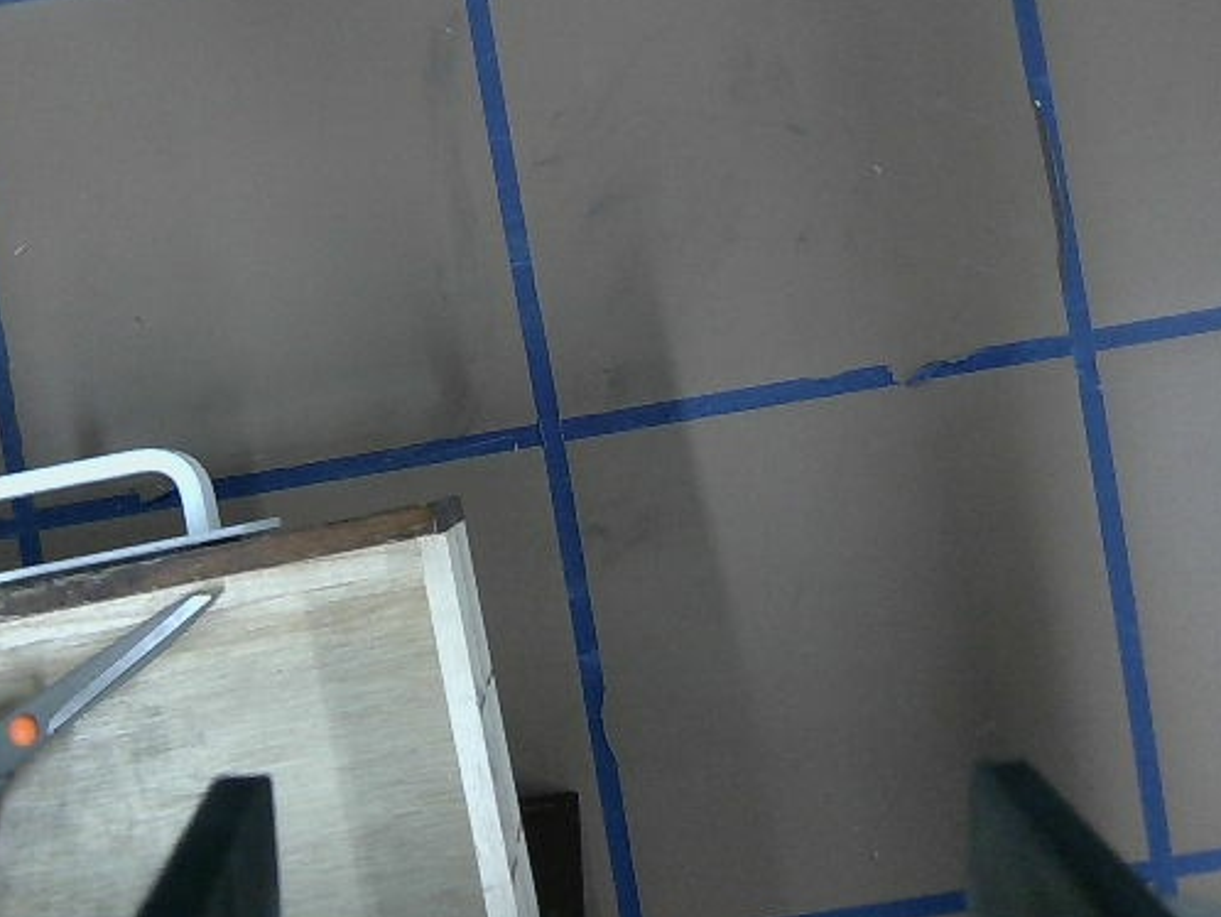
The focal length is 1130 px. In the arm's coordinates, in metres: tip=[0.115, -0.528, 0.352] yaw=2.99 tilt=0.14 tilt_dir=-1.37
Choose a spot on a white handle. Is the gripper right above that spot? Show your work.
White handle: pixel (199, 511)
Going straight down, the gripper lands at: (597, 531)
Gap right in the picture ~ -0.130 m
Gap up in the picture ~ 0.024 m
Picture right, in the arm's axes = (cos(yaw), sin(yaw)) = (cos(2.99), sin(2.99)) = (-0.989, 0.151)
Picture up, in the arm's axes = (-sin(yaw), cos(yaw)) = (-0.151, -0.989)
Move = gap right * picture right + gap up * picture up = -0.130 * (-0.989, 0.151) + 0.024 * (-0.151, -0.989) = (0.125, -0.043) m
Goal = tip + move = (0.115, -0.528) + (0.125, -0.043) = (0.240, -0.571) m
Length of the move = sqrt(0.125**2 + (-0.043)**2) = 0.132 m
Lined up (within 0.02 m)? 0.132 >= 0.02, so no
